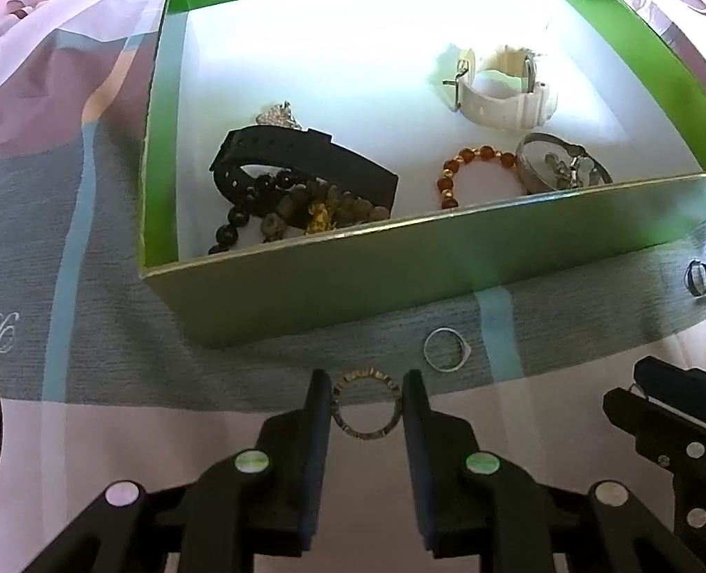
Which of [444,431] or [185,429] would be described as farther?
[185,429]

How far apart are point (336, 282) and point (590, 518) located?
0.324ft

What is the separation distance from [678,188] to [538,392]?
10.5 centimetres

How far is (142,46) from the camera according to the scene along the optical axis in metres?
0.253

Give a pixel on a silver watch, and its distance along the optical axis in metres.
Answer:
(561, 167), 0.203 metres

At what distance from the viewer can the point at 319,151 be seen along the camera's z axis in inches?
6.13

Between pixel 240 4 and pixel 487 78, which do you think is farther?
pixel 487 78

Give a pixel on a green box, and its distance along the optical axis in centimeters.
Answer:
[434,264], 14.1 centimeters

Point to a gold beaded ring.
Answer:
[367, 433]

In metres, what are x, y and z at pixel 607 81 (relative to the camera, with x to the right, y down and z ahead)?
(0.175, -0.141, 0.232)

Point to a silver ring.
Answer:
[443,350]

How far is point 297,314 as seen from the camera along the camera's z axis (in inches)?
6.03

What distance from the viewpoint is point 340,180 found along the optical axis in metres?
0.157

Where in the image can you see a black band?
(296, 167)

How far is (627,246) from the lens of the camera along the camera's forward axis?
7.20 inches

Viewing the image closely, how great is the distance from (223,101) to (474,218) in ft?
0.583

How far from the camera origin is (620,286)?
18.6 centimetres

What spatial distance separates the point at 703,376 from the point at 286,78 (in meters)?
0.264

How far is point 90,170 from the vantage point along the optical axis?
20.1cm

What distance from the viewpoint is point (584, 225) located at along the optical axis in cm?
14.3

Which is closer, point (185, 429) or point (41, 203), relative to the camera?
point (185, 429)

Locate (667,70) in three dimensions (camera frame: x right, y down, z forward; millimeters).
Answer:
(186, -127, 178)

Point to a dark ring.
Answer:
[697,276]
